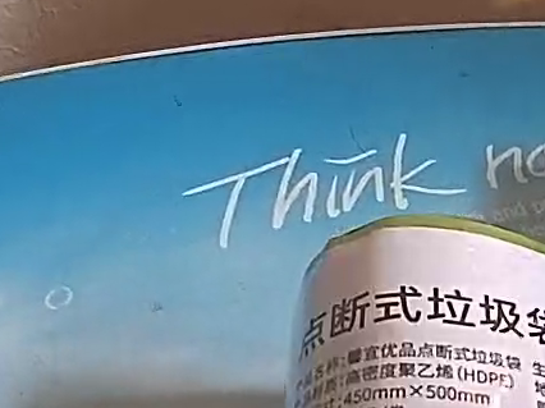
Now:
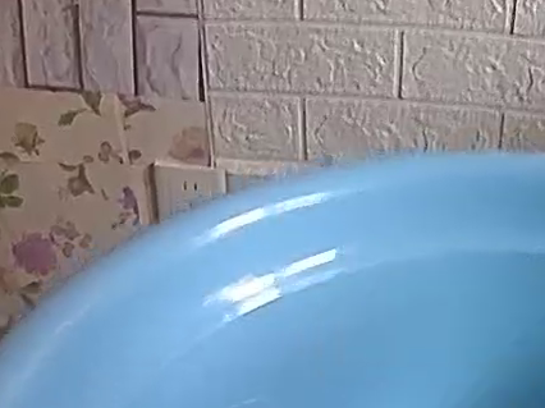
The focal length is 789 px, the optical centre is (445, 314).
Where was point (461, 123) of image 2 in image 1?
out of view
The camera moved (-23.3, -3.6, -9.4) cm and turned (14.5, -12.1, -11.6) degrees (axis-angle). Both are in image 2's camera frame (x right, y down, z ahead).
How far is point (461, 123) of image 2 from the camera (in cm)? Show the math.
Same point in image 1: out of view, so can't triangulate
Depth ≈ 76.1 cm
